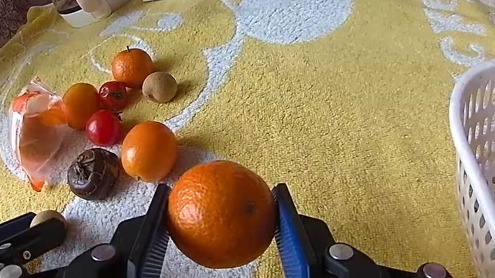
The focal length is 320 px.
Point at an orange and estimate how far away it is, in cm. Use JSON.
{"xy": [221, 207], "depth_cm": 9.6}
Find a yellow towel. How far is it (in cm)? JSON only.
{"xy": [313, 80], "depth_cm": 24.1}
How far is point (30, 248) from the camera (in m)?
0.15
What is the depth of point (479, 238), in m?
0.08
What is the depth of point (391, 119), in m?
0.19
